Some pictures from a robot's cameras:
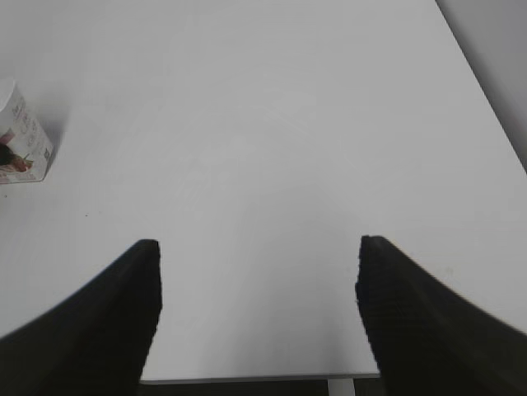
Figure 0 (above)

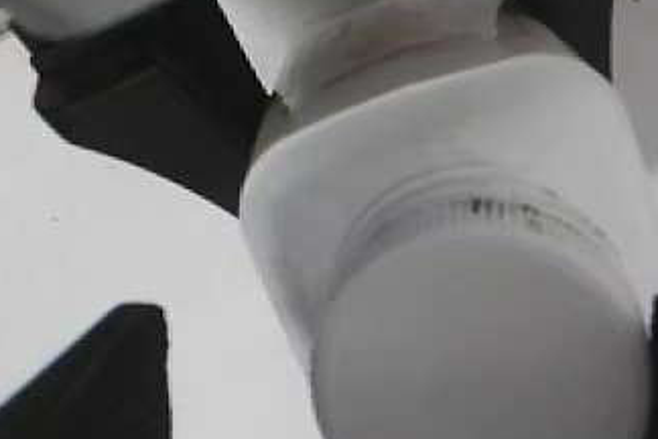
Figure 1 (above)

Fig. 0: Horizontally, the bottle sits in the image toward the left.
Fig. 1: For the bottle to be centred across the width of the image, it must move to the left.
